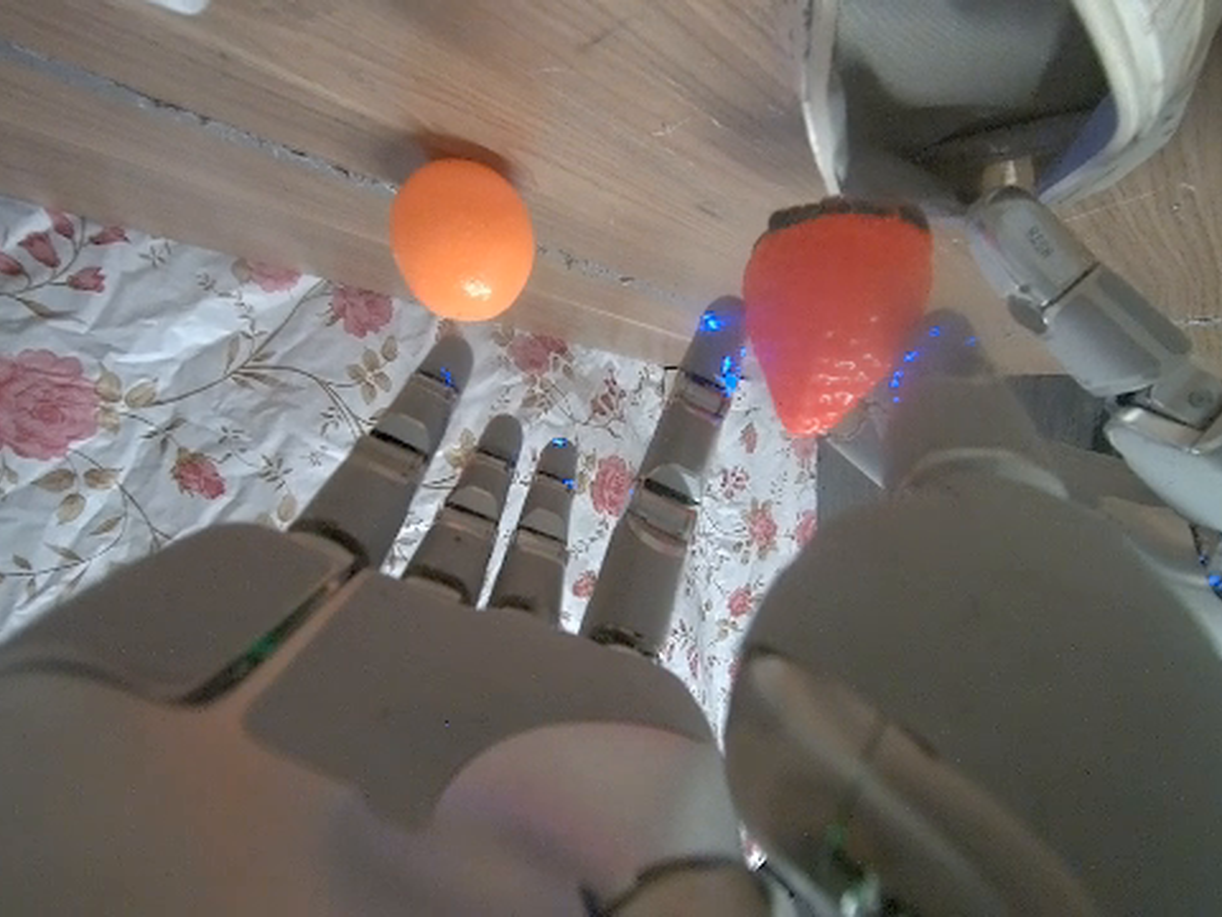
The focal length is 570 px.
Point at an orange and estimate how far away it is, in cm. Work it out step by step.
Pixel: (462, 227)
Endpoints: (393, 239), (533, 239)
Apparent size = 533 - 393 = 140 px
True size ≈ 6.8 cm
Distance from the camera = focal length · true size / apparent size = 570 · 6.8 / 140 = 27.7 cm
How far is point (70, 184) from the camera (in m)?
0.377
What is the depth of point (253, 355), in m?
0.529
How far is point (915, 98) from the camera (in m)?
0.197
